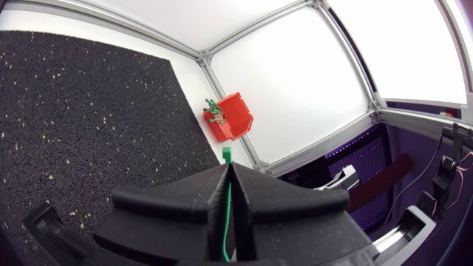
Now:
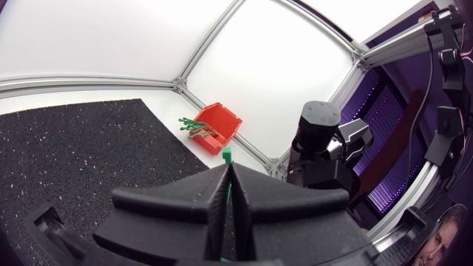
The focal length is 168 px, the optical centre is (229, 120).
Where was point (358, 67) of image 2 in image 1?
[370, 116]
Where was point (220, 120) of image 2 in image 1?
[234, 110]
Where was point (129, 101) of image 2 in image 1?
[159, 60]
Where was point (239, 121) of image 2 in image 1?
[251, 118]
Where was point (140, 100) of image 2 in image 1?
[168, 62]
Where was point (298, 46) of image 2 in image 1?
[329, 73]
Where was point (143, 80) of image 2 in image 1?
[175, 41]
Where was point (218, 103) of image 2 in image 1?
[238, 93]
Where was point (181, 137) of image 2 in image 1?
[198, 116]
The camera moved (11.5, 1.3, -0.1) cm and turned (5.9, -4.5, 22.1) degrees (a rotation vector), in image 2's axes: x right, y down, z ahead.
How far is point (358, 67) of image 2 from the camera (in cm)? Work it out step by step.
Match in image 1: (370, 116)
Lens distortion: too large to triangulate
Depth by eye ≈ 62.2 cm
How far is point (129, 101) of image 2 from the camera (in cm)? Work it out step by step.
Match in image 1: (159, 60)
Lens distortion: too large to triangulate
Depth by eye ≈ 50.5 cm
